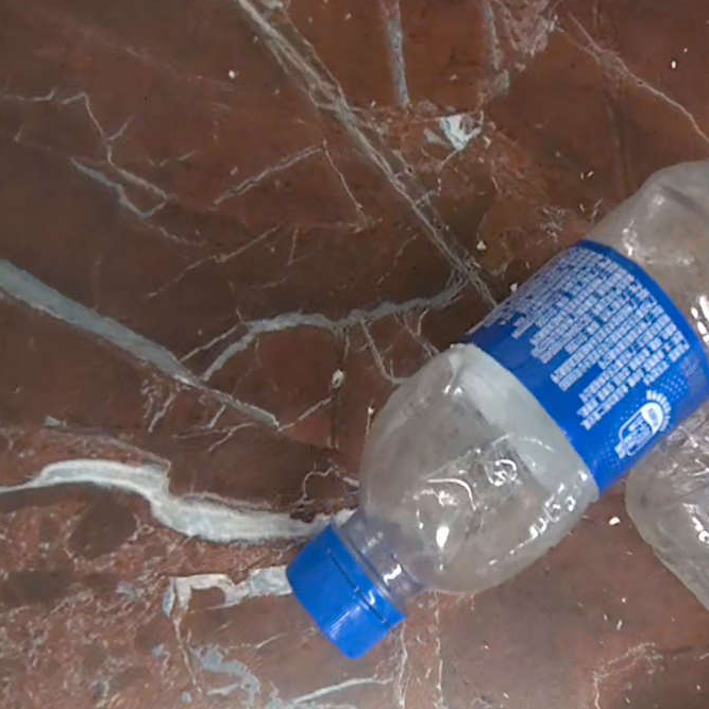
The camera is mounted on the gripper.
**Question:** camera frame: the location of the blue-labelled bottle near (524, 420) relative to the blue label near (594, 340), as left/right, up/down, forward/back distances? (Unit: mm) No need to be exact.
**Answer:** left by 17 mm, down by 18 mm, back by 3 mm

**Question:** Can you tell me if the blue label is narrow enough for a gripper that opens to 23 mm?
[A] No [B] Yes
**Answer:** [A] No

